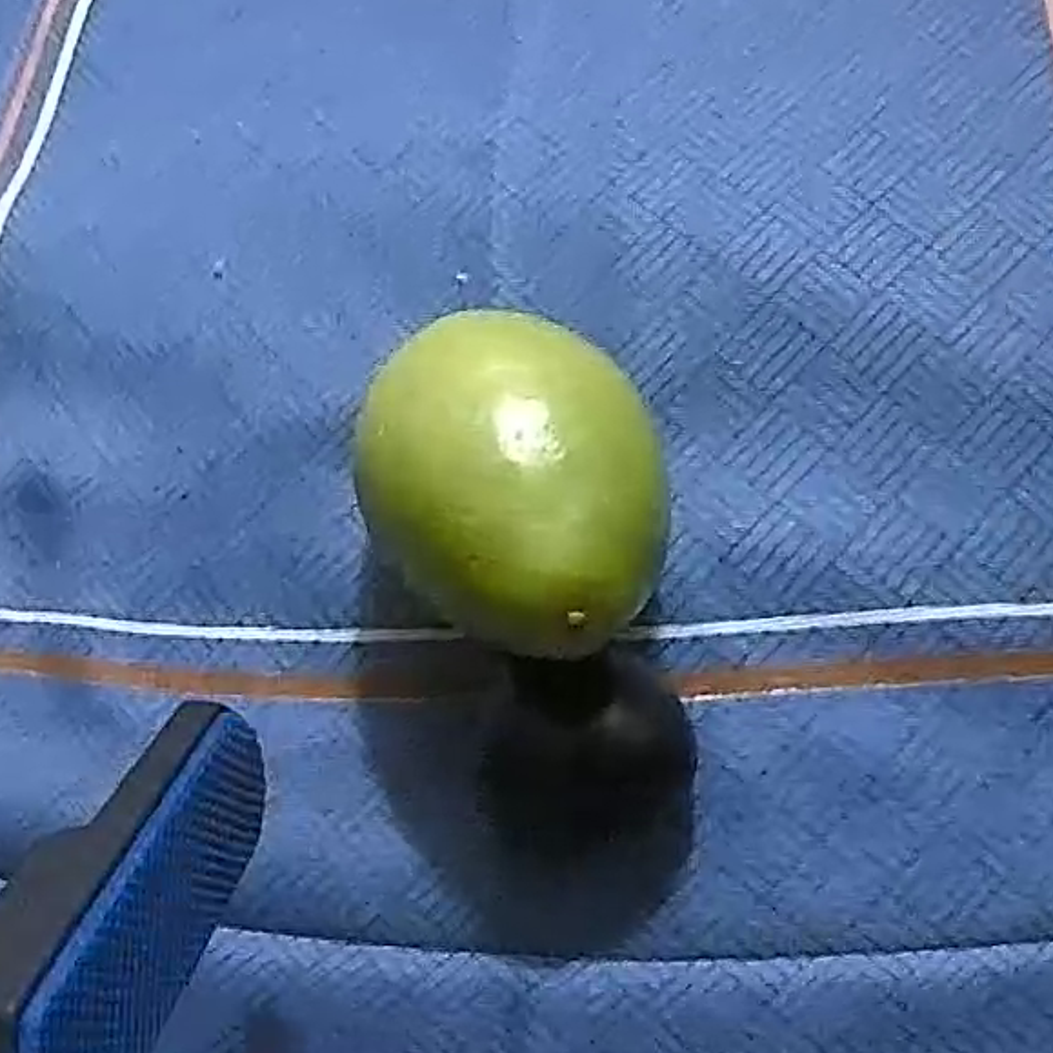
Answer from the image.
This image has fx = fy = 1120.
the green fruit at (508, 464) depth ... 118 mm
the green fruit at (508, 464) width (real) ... 36 mm
